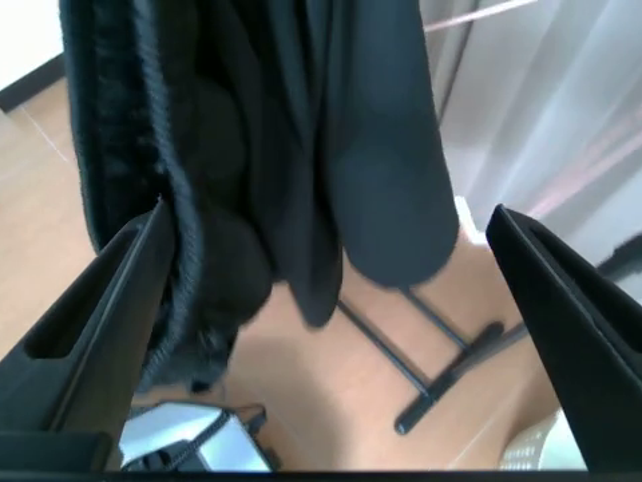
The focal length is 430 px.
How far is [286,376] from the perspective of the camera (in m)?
1.179

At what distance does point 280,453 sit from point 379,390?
0.301 meters

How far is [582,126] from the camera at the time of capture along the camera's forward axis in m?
0.872

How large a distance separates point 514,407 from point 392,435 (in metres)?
0.319

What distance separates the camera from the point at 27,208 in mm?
1377

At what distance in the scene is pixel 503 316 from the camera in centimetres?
122.6

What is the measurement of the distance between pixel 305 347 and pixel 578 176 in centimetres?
78.1

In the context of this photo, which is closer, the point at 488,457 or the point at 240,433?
the point at 240,433

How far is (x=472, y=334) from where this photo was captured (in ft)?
3.961

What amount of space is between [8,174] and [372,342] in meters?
1.343

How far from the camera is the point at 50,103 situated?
5.161ft

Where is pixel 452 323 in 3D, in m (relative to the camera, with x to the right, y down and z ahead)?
(0.363, 0.228, 1.222)

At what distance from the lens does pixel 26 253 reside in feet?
4.288

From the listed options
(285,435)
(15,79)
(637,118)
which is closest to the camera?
(637,118)

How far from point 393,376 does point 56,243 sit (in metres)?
1.095

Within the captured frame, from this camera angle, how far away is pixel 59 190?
4.601 ft

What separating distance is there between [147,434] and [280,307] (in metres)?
0.498

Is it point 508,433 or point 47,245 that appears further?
point 47,245

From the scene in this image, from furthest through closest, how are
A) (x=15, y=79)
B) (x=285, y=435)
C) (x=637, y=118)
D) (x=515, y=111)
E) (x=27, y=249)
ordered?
(x=15, y=79) > (x=27, y=249) > (x=285, y=435) > (x=515, y=111) > (x=637, y=118)

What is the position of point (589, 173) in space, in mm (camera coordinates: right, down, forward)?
(551, -139, 918)

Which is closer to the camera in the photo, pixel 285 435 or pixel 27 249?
pixel 285 435

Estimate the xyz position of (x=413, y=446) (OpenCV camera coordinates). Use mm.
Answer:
(231, 514, 1096)

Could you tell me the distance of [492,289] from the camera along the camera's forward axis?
4.137ft
